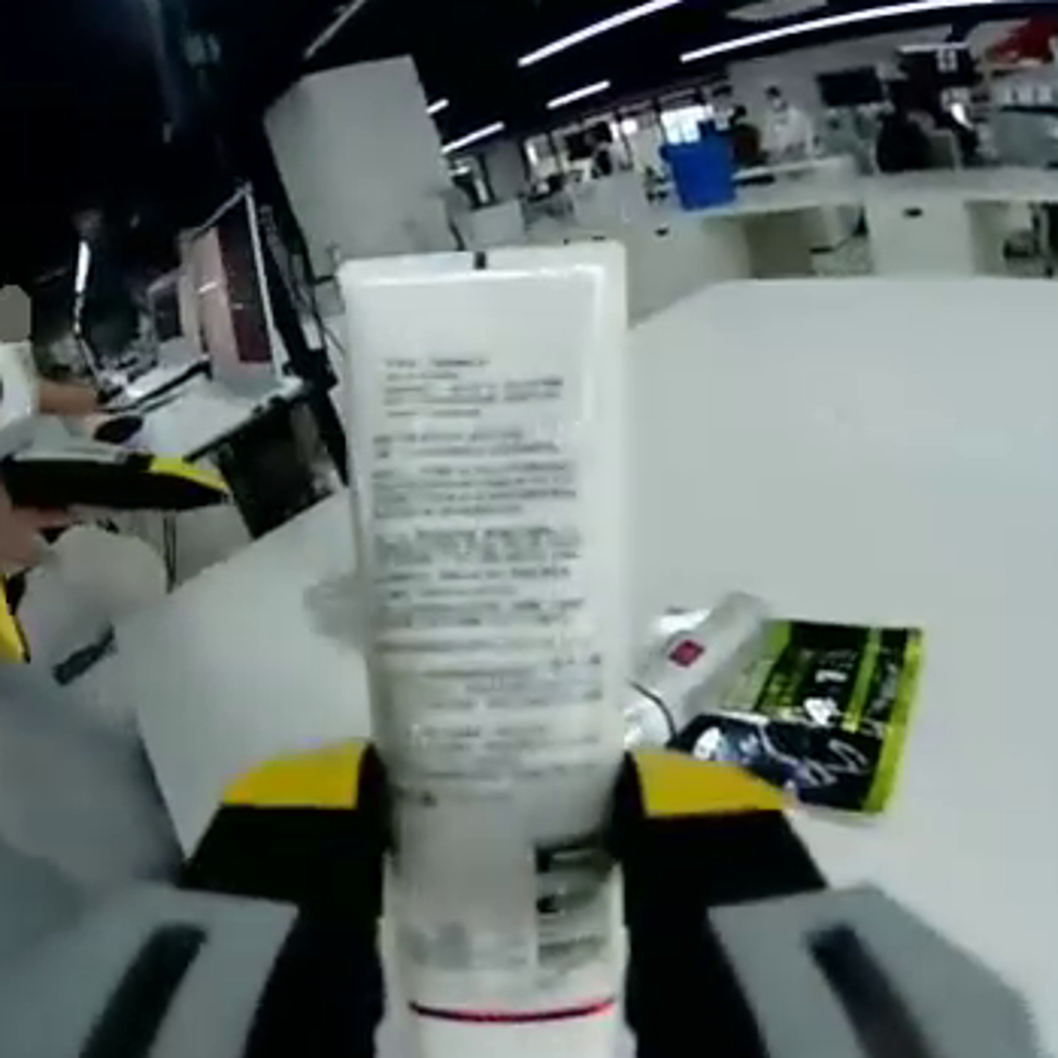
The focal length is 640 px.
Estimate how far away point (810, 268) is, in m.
3.051
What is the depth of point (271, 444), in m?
2.295
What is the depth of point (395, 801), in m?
0.097
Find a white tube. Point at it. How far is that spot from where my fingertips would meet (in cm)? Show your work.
Where the fingertips would meet: pixel (561, 728), depth ≈ 12.8 cm
White tube: pixel (486, 356), depth ≈ 9.6 cm
Forward = object depth - fingertip depth = 9.6 - 12.8 = -3.2 cm
Right of the fingertips ≈ -1.5 cm
Down from the fingertips ≈ -7.2 cm
Straight-line distance = √(forward² + right² + down²) = √((-3.2)² + (-1.5)² + (-7.2)²) = 8.0 cm
